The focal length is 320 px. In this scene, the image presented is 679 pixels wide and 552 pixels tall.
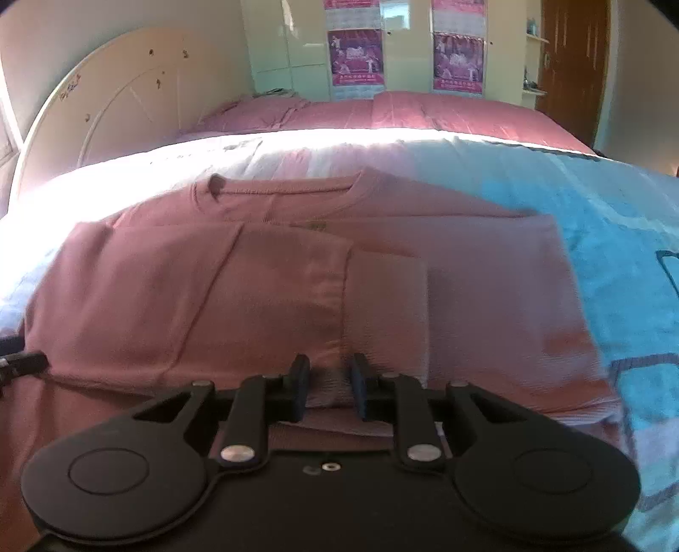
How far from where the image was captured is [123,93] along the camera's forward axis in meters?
0.830

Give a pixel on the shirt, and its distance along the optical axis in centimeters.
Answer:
(272, 280), 19.8 centimeters

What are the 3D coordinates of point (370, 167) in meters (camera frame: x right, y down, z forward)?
(0.031, -0.129, 0.298)

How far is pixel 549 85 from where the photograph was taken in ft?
6.525

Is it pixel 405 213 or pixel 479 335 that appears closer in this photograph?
pixel 479 335

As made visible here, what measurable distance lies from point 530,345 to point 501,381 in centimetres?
3.4

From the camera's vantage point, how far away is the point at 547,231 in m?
0.228

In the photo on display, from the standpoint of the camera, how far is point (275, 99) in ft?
5.445

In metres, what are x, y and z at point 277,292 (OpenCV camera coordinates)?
(-0.037, -0.002, 0.190)

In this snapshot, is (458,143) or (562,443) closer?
(562,443)

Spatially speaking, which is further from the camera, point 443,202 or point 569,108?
point 569,108

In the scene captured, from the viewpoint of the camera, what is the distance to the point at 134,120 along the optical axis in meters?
0.938

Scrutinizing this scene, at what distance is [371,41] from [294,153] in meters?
2.179

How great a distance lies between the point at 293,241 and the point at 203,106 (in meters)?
1.697

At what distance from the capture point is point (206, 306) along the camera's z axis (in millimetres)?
188

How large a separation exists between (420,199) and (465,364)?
0.535ft

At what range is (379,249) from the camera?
227 millimetres

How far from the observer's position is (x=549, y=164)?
31.6cm
